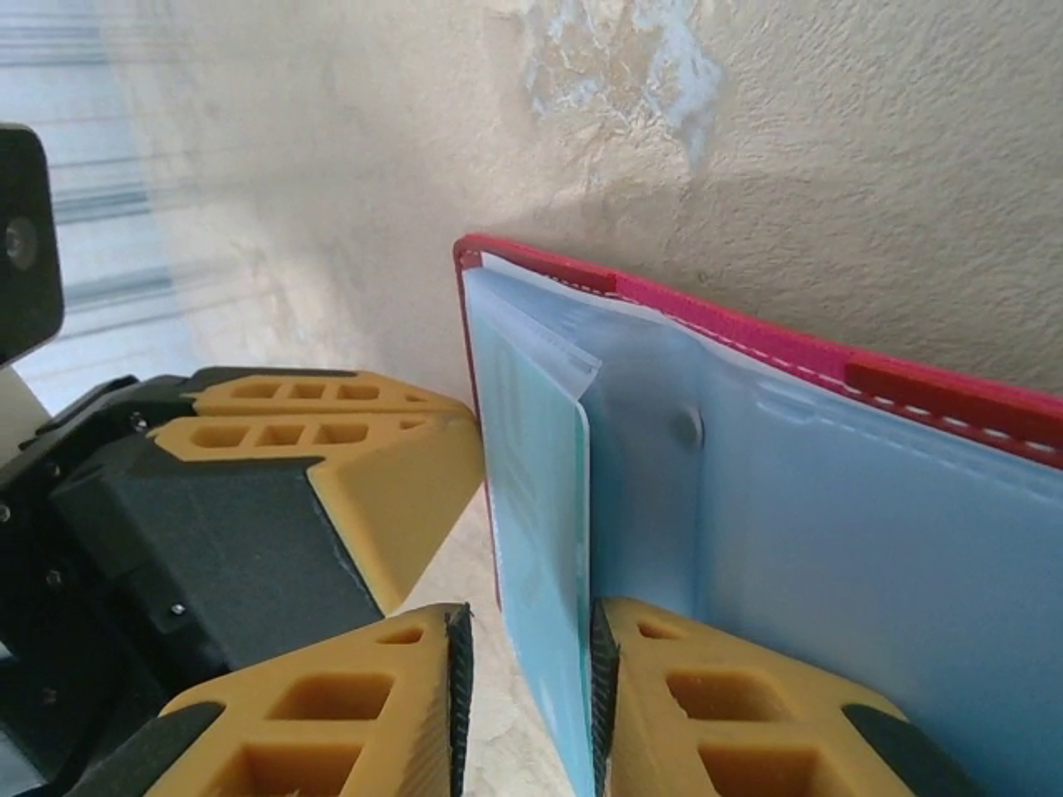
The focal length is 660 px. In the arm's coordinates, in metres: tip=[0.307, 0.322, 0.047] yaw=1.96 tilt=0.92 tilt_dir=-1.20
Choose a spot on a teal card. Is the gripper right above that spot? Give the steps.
Teal card: at (540, 482)
Spot straight below the gripper: (580, 602)
Offset right in the image: about -0.017 m
Offset up in the image: about 0.010 m
Image right, in the arm's axes = (cos(yaw), sin(yaw)) = (cos(1.96), sin(1.96)) = (-0.379, 0.925)
Image up, in the arm's axes = (-sin(yaw), cos(yaw)) = (-0.925, -0.379)
Move = offset right * image right + offset up * image up = -0.017 * (-0.379, 0.925) + 0.010 * (-0.925, -0.379) = (-0.003, -0.020) m
New position = tip + move = (0.307, 0.322) + (-0.003, -0.020) = (0.304, 0.302) m
Distance to move = sqrt((-0.003)^2 + (-0.020)^2) = 0.02022 m
Lined up (within 0.02 m)? 0.02022 >= 0.02, so no
